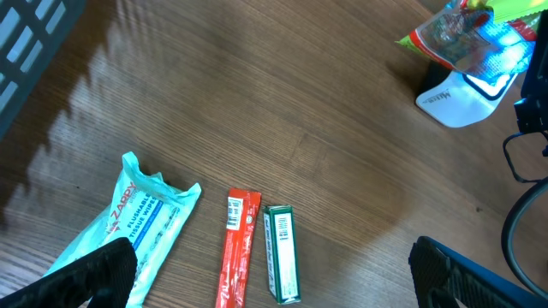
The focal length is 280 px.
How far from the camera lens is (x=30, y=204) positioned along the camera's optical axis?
0.241m

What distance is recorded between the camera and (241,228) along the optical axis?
0.290m

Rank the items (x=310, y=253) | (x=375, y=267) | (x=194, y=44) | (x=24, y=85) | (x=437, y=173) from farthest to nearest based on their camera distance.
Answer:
(x=437, y=173) > (x=375, y=267) > (x=310, y=253) > (x=194, y=44) > (x=24, y=85)

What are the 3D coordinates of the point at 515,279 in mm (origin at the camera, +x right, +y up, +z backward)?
(381, -198, -436)

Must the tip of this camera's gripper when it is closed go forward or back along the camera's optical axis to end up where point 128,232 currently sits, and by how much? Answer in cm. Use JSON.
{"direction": "forward", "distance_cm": 14.1}

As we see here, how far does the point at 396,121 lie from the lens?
38.7cm

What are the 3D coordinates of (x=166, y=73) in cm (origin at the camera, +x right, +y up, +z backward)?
(-11.4, 8.6, -29.1)

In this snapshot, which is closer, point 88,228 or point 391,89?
point 88,228

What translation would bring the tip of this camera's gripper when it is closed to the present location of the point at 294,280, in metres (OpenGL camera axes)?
(0.020, -0.092, -0.181)

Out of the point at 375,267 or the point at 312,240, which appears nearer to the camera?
the point at 312,240

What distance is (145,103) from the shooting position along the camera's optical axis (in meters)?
0.281

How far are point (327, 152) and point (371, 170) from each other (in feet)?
0.225

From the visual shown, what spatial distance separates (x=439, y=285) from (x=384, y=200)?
0.305m

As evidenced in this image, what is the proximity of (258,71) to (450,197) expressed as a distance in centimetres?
33.3

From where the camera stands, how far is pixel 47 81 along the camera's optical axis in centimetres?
25.4

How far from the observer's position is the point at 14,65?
0.192 metres

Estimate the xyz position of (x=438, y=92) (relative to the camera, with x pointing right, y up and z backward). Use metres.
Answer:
(0.218, 0.082, -0.366)

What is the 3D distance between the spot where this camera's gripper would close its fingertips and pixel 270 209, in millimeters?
187

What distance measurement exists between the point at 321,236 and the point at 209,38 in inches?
10.36

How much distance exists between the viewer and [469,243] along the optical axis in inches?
16.20

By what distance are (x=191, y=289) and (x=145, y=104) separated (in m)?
0.192

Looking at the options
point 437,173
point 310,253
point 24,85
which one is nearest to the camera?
point 24,85

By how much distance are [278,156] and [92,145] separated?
188mm

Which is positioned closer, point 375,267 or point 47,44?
point 47,44

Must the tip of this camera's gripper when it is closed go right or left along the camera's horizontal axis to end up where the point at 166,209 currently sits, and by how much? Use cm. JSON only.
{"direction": "left", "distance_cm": 9.6}

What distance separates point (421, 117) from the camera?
0.404 m

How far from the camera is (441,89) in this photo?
0.360 metres
